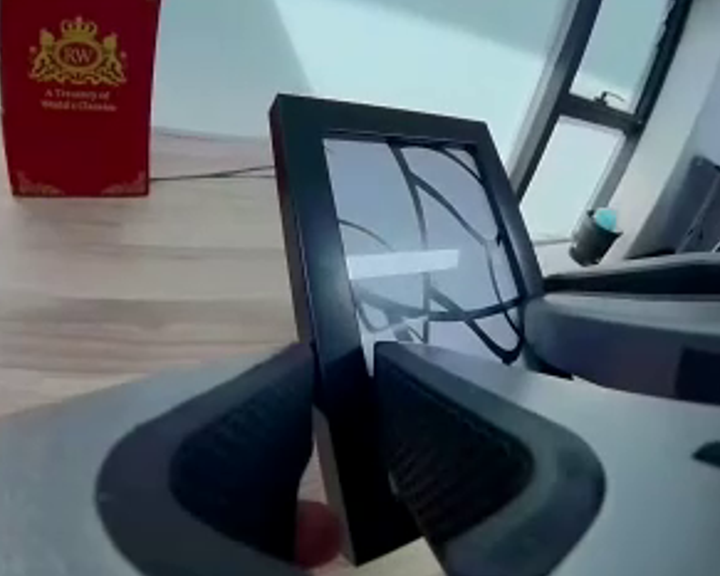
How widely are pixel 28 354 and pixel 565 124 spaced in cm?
188.5

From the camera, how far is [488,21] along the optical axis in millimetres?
1021

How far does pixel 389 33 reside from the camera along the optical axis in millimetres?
945

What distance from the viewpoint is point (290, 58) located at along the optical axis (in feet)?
2.955

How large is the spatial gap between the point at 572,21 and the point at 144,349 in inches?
64.91

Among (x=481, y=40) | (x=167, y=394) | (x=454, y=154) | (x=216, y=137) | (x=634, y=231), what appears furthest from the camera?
(x=634, y=231)

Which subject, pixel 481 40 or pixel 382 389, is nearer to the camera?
pixel 382 389

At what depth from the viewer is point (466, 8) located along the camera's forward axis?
37.87 inches

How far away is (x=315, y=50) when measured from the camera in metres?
0.909

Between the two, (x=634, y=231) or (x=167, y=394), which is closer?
(x=167, y=394)

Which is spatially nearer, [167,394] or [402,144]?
[167,394]

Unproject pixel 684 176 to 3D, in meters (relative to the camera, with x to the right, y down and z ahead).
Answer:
(1.865, -0.486, 1.710)

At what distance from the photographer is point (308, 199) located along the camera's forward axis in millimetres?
121

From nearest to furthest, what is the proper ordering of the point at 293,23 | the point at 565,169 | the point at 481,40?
1. the point at 293,23
2. the point at 481,40
3. the point at 565,169

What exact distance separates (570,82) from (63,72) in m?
1.629

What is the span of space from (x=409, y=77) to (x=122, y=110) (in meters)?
1.005

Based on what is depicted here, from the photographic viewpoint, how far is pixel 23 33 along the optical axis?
8.71 inches

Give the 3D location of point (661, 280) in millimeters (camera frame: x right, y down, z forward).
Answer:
(120, 5, 132)

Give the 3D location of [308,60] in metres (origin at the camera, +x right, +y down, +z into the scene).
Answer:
(-0.149, -0.648, 0.923)

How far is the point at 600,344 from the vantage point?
0.117 m

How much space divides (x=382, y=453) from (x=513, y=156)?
1.631 metres

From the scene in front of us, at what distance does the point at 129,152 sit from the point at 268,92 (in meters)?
0.721

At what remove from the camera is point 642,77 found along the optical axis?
1.493 metres
